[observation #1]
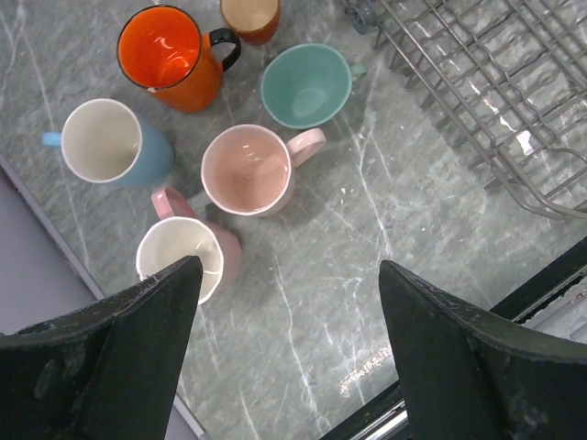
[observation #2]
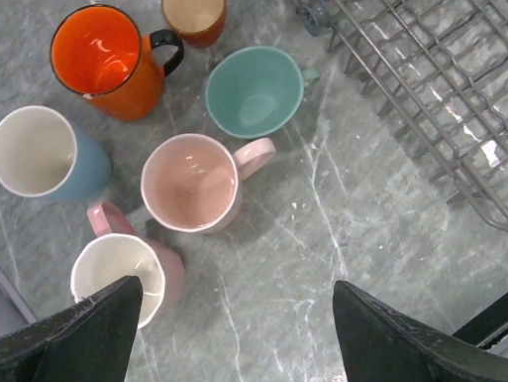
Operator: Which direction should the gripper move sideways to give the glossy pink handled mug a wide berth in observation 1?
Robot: right
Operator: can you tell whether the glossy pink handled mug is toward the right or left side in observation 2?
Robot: left
